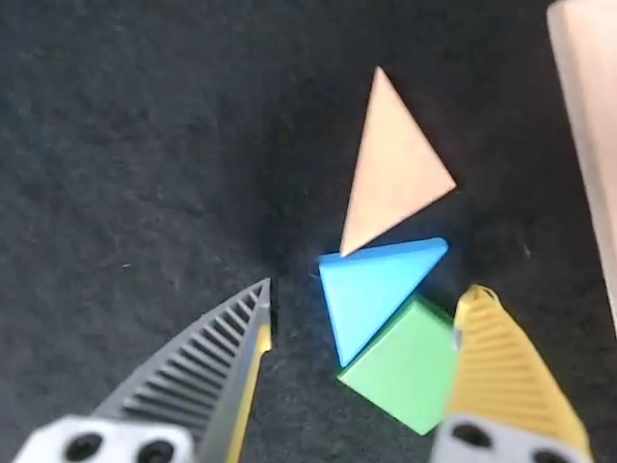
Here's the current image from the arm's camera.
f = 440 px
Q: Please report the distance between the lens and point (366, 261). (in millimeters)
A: 118 mm
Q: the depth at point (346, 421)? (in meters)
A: 0.147 m
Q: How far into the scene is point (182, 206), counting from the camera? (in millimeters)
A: 121 mm
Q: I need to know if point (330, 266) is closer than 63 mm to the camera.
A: nope
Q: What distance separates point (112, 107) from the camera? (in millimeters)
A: 112 mm
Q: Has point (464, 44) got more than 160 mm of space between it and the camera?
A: nope
